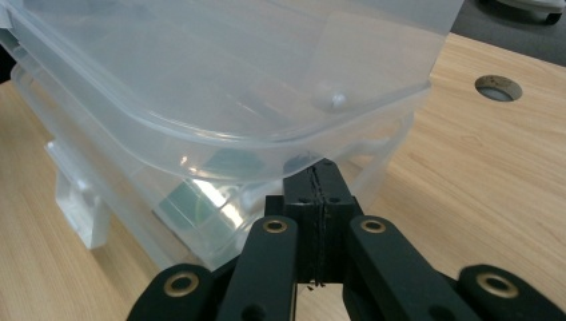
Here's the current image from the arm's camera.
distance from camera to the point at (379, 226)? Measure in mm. About 74 mm.
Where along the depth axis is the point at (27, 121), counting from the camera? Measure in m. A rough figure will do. About 0.38 m.
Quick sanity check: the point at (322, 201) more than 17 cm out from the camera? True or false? False.
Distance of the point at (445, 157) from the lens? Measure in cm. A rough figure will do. About 29 cm.
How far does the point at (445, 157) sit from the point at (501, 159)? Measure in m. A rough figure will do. About 0.05 m.
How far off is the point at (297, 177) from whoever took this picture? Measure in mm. About 106 mm.
